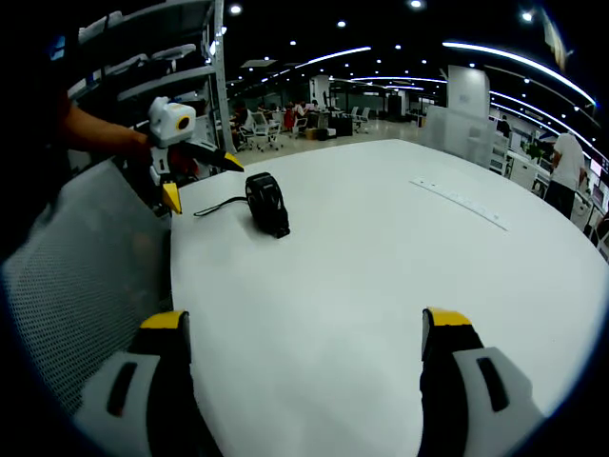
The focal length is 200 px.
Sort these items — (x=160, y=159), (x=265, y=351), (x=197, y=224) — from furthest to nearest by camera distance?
(x=197, y=224) > (x=160, y=159) > (x=265, y=351)

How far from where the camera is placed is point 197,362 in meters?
0.148

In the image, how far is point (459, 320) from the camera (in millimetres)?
75

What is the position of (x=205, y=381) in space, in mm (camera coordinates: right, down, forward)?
(-97, 145, 132)

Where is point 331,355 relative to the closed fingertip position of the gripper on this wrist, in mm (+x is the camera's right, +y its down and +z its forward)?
(19, 56, 35)

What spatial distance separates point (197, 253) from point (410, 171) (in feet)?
1.998

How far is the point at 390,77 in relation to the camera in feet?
15.546

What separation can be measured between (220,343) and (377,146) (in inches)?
37.93

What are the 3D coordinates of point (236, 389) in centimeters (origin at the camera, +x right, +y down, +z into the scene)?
(-6.4, 14.5, 13.0)

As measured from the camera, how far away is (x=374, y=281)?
231mm

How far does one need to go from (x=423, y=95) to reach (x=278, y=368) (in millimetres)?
7273

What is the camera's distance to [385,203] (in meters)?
0.391

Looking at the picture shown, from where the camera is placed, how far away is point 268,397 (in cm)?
12.6

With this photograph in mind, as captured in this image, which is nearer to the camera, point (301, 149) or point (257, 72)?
point (301, 149)

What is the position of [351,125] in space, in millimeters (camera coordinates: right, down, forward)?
(1082, -2541, 4365)

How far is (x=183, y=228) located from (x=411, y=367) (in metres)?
0.436

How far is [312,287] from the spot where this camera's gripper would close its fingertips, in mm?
106

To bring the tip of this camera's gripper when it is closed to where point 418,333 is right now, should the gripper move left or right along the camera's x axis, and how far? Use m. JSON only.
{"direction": "right", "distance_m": 0.111}

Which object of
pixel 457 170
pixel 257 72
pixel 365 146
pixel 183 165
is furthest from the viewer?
pixel 257 72

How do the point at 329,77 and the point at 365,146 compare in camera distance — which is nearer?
the point at 365,146

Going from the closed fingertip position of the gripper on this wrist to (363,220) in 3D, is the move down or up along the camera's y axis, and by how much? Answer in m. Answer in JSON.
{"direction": "up", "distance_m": 0.077}

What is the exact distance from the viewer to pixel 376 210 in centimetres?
36.7

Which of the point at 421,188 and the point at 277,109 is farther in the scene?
the point at 277,109

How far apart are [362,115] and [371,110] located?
3.192ft

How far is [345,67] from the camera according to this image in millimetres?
4779

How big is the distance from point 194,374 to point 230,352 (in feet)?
0.159

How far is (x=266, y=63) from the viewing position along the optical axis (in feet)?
13.632
